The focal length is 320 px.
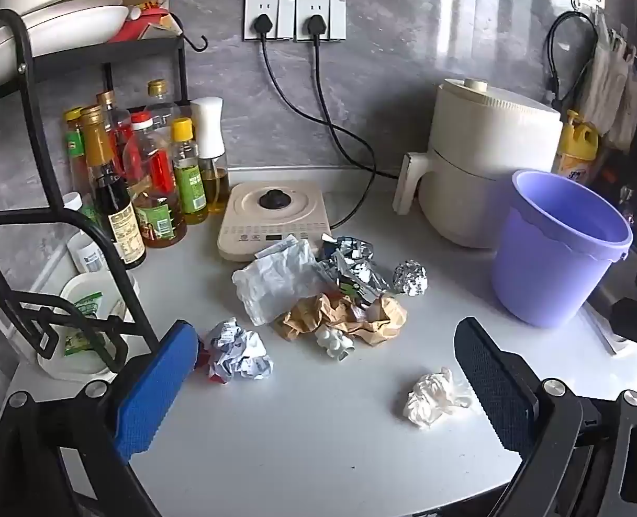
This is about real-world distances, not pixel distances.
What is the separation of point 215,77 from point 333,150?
10.67 inches

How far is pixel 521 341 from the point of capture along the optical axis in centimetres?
35.4

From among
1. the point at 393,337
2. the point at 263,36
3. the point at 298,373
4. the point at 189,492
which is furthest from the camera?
the point at 263,36

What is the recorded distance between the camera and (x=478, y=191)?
1.426 feet

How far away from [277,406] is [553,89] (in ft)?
2.685

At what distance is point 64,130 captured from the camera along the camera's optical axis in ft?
1.163

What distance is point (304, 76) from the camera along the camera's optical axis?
508mm

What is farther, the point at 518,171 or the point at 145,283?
the point at 145,283

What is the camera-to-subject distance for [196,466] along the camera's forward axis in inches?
9.39

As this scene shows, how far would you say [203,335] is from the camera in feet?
1.187

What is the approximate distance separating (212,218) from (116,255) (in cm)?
34.6

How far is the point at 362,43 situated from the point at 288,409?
0.573m

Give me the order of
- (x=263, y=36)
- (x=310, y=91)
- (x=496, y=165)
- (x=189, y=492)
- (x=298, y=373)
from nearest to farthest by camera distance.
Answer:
(x=189, y=492), (x=298, y=373), (x=496, y=165), (x=263, y=36), (x=310, y=91)

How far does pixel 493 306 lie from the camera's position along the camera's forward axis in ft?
1.332

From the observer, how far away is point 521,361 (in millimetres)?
79

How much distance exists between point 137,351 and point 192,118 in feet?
1.226

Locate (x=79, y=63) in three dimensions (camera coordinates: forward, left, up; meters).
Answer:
(0.172, 0.200, 0.155)

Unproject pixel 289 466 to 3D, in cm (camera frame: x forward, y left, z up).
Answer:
(24.9, 2.7, -19.1)

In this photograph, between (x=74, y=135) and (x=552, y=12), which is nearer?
(x=74, y=135)

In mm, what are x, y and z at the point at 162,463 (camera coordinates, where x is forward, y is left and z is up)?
(234, 148, -199)

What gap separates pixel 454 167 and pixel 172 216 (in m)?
0.450

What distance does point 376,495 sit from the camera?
0.741ft

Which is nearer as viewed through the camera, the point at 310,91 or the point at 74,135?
the point at 74,135
